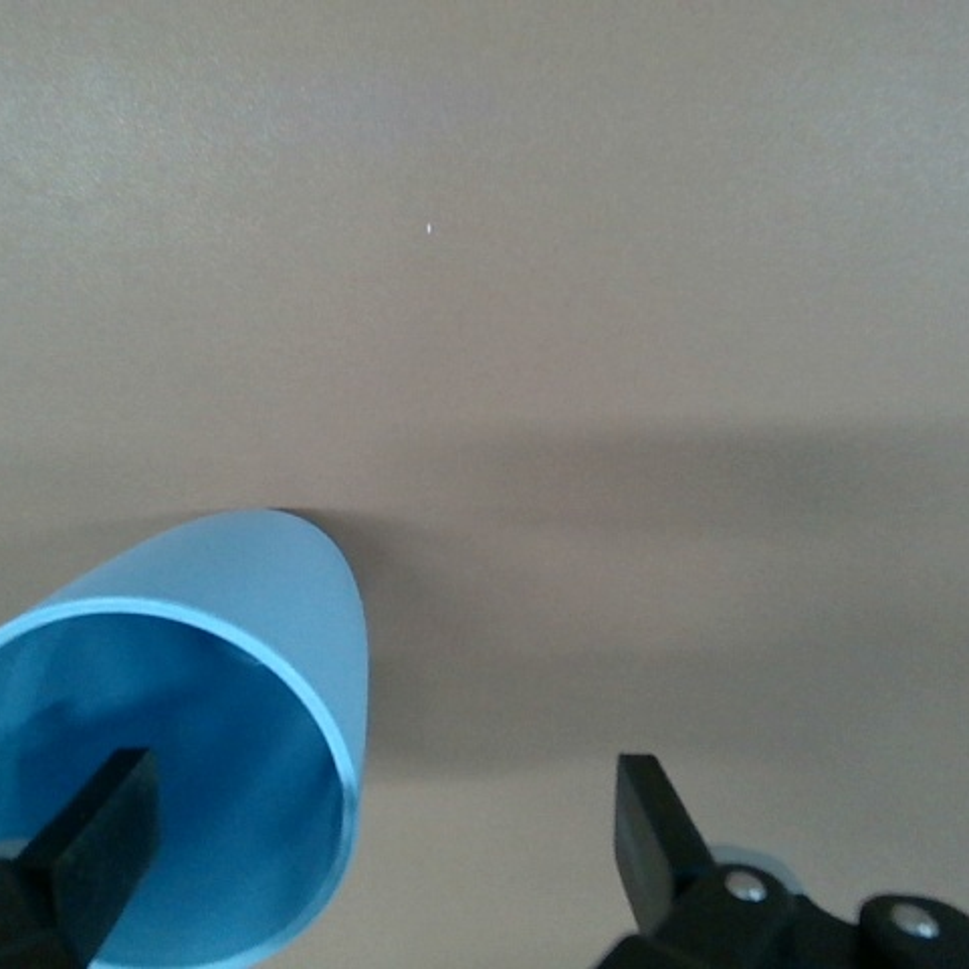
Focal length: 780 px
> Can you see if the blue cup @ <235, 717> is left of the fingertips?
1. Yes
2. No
1.
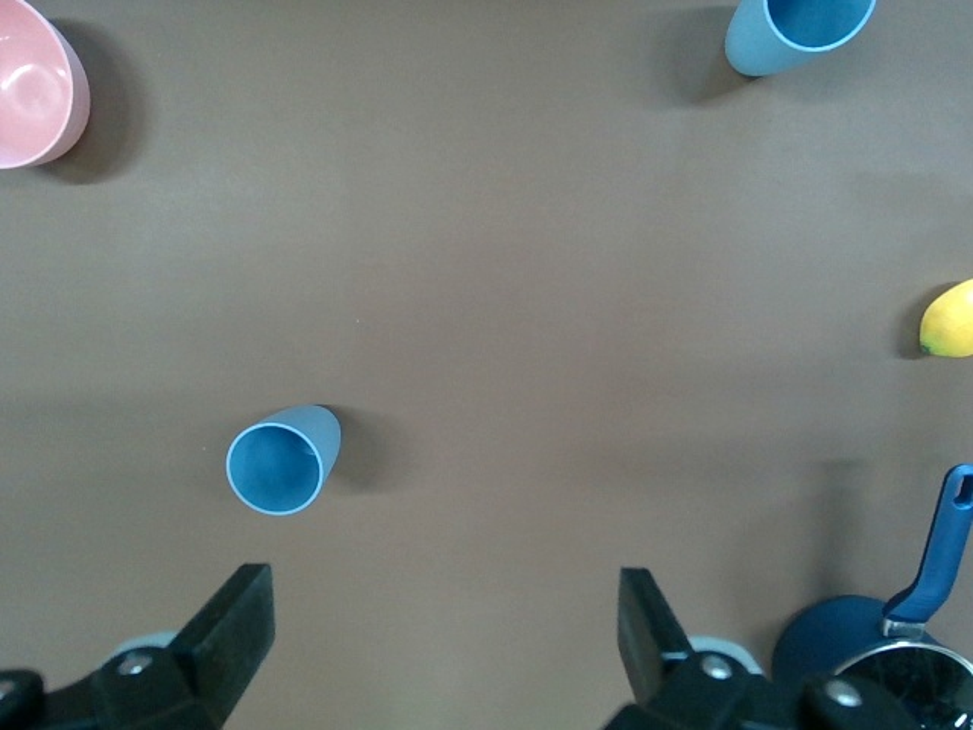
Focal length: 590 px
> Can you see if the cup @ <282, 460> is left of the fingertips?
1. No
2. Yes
2.
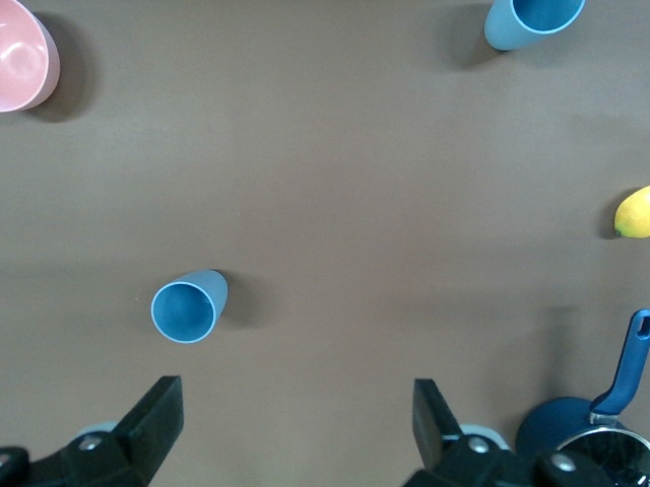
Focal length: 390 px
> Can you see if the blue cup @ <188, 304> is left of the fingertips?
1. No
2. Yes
2.
